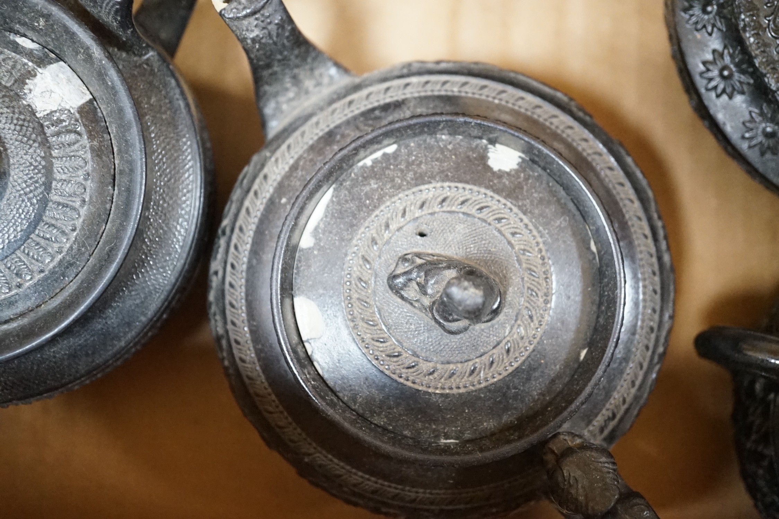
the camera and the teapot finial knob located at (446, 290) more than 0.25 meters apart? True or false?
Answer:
False.
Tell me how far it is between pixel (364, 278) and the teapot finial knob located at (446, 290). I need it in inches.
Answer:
Approx. 1.5 inches.
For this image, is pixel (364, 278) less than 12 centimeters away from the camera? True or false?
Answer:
False.
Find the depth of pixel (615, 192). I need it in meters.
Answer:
Approx. 0.229 meters.
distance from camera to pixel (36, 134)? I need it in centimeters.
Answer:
Approx. 22.5 centimeters.
